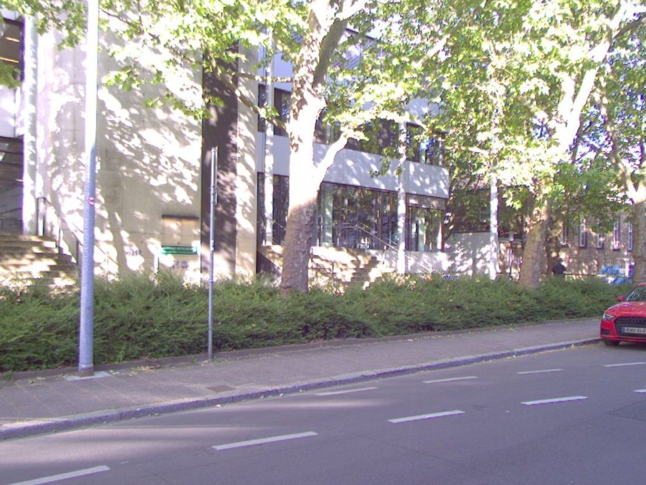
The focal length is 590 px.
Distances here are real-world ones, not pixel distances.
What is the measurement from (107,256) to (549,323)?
1152 cm

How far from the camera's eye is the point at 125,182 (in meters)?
16.8

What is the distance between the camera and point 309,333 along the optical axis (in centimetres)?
1078

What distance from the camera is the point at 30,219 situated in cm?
1587

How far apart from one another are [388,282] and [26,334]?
29.0 ft

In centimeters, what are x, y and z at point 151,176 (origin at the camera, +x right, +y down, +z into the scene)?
(-505, -185, 1732)

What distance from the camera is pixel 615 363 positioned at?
33.8ft

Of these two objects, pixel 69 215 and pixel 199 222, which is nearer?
pixel 69 215

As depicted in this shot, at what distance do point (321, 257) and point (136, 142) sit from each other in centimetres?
770

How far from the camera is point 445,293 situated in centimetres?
1510

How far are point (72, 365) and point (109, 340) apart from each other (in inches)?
33.6

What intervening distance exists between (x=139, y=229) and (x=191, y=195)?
2.02m

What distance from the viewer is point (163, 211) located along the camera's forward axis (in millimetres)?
17545

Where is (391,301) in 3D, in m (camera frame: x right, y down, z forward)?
(1.50, 1.25, 13.16)

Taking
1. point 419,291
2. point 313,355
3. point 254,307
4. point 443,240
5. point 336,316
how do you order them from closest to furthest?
point 313,355
point 254,307
point 336,316
point 419,291
point 443,240

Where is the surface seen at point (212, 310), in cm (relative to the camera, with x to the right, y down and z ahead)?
(-189, 112, 1005)

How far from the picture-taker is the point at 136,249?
16.9 m

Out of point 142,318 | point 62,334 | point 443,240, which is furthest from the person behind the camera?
point 443,240

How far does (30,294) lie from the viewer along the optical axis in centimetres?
894

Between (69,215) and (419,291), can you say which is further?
(69,215)

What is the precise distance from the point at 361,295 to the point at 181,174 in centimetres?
748

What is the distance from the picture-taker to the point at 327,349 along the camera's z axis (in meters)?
10.6

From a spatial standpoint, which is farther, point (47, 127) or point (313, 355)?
point (47, 127)
